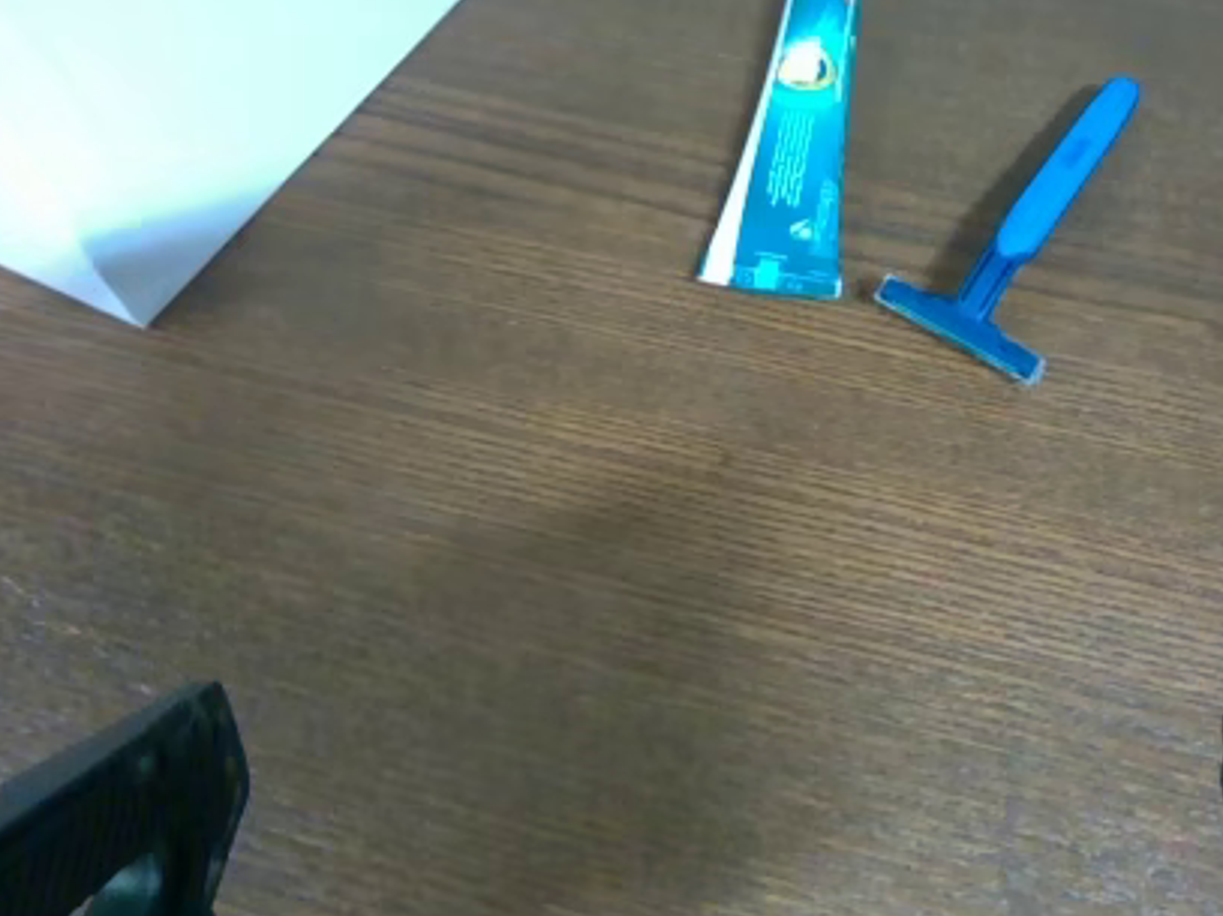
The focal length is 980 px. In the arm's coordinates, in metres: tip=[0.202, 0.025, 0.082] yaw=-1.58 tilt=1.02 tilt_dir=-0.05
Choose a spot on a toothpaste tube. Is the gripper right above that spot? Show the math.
Toothpaste tube: pixel (773, 238)
Spot straight below the gripper: (679, 869)
Error right in the picture ≈ 0.020 m
Error up in the picture ≈ 0.140 m
Picture right, in the arm's axes = (cos(yaw), sin(yaw)) = (cos(-1.58), sin(-1.58)) = (-0.009, -1.000)
Picture up, in the arm's axes = (-sin(yaw), cos(yaw)) = (1.000, -0.009)
Move = error right · picture right + error up · picture up = 0.020 · (-0.009, -1.000) + 0.140 · (1.000, -0.009) = (0.140, -0.021) m
Goal = tip + move = (0.202, 0.025) + (0.140, -0.021) = (0.342, 0.004) m
Distance to move = √(0.140² + (-0.021)²) = 0.142 m
Lined up (within 0.02 m)? 0.142 ≥ 0.02, so no
